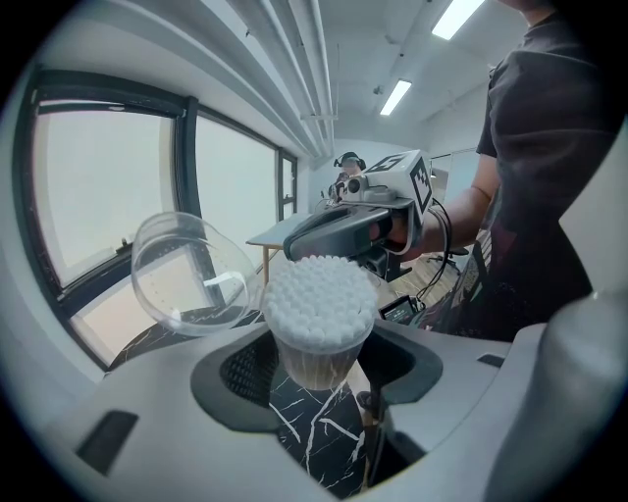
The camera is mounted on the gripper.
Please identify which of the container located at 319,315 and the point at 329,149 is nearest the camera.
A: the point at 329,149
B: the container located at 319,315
B
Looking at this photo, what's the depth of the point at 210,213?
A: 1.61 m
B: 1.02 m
B
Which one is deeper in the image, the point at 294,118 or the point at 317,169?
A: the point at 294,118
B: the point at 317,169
B
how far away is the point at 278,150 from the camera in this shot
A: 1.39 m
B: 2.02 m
B
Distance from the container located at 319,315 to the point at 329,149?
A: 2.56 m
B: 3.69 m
B
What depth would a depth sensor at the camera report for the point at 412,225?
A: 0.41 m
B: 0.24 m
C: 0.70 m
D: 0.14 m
D
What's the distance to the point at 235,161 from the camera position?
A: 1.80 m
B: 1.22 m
B
